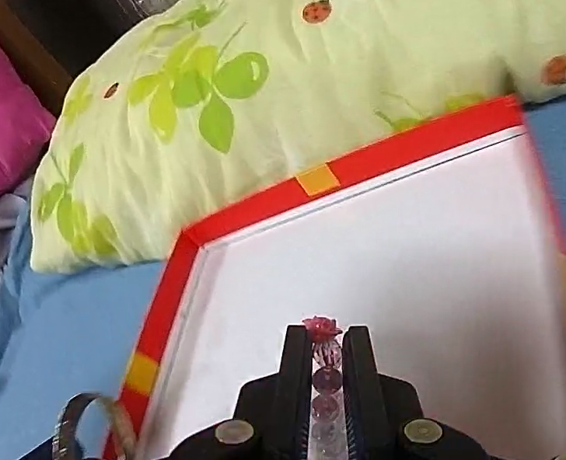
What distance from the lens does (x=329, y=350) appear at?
0.125 metres

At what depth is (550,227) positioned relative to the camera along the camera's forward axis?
203mm

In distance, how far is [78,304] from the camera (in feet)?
1.628

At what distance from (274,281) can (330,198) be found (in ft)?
0.220

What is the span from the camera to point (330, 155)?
0.305 meters

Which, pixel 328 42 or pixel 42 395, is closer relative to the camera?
pixel 328 42

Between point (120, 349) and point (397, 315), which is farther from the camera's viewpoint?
point (120, 349)

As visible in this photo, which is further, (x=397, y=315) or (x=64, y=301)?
(x=64, y=301)

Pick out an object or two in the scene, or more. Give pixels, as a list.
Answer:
- pink bead bracelet (325, 405)

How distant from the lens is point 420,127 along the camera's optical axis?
0.269 metres

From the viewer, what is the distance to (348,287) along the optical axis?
0.263 meters

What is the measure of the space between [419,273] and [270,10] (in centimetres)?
19.8

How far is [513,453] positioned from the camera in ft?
0.507

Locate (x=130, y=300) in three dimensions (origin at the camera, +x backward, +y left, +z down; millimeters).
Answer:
(-426, 142, 65)

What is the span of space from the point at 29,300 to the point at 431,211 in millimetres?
561

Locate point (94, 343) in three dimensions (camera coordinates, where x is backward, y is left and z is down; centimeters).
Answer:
(-41.9, 17.9, 10.8)

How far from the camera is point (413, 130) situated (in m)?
0.271

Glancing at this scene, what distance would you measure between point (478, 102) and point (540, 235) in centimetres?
8.8
